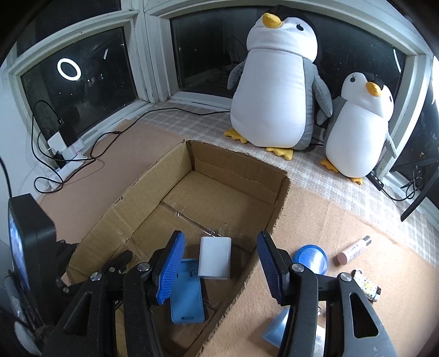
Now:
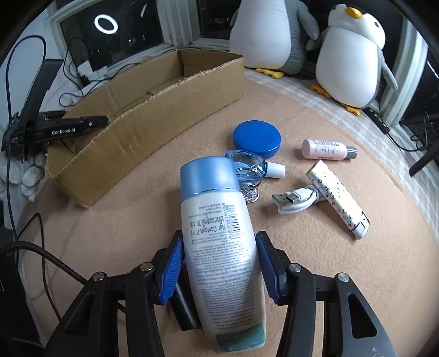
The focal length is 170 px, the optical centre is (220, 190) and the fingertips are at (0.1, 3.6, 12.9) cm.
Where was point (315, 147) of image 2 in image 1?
[349, 257]
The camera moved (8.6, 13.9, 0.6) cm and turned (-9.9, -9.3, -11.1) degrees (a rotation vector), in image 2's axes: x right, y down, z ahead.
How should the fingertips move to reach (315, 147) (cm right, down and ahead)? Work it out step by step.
Match in image 1: (349, 257)
Lens distortion: too large to triangulate
Depth ≈ 14.4 cm
Right of the camera ≈ 9.3 cm
Down from the camera ≈ -4.3 cm
From the fingertips = (right, down, depth) − fingertips = (9.3, -4.3, 14.4) − (0.1, 3.6, 12.9) = (9.2, -7.9, 1.5) cm
Between the fingers? no
